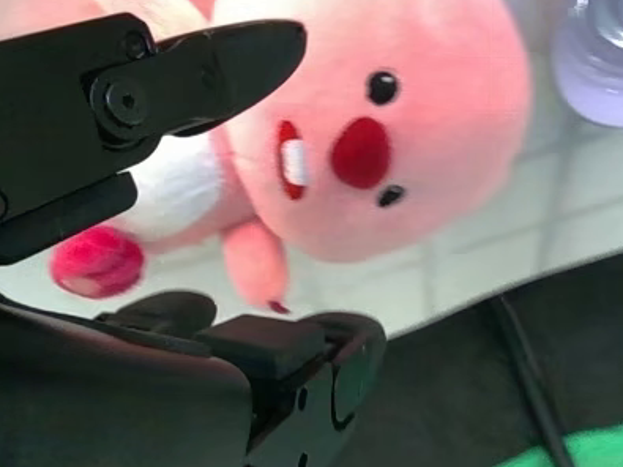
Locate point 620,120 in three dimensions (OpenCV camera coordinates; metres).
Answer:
(0.157, -0.058, 0.327)

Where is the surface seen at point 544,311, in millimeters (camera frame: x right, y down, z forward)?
(287, 97, 789)

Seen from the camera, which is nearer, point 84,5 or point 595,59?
point 84,5

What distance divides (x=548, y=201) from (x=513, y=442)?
0.380 metres

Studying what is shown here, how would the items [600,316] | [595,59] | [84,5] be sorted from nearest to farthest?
1. [84,5]
2. [595,59]
3. [600,316]

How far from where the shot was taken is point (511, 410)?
0.717m

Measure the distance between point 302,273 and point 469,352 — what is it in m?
0.392

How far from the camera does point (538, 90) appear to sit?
1.096 ft

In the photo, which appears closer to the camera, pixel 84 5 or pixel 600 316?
pixel 84 5

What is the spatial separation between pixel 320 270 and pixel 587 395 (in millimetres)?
494

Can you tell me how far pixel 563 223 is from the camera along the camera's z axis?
0.462 m

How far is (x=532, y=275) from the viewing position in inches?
20.46

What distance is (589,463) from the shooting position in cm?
83.9

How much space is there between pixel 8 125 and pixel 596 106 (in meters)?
0.304

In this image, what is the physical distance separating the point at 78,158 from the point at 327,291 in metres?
0.377

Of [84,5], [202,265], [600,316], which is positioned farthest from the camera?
[600,316]

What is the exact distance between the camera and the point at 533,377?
2.367ft

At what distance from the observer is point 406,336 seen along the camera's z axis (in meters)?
0.758

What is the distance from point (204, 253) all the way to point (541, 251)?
271 millimetres

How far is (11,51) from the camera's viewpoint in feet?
0.246

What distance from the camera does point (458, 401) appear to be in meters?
0.723

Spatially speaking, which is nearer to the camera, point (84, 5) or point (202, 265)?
point (84, 5)

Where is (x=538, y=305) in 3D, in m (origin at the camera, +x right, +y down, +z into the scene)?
(0.280, 0.089, 0.790)
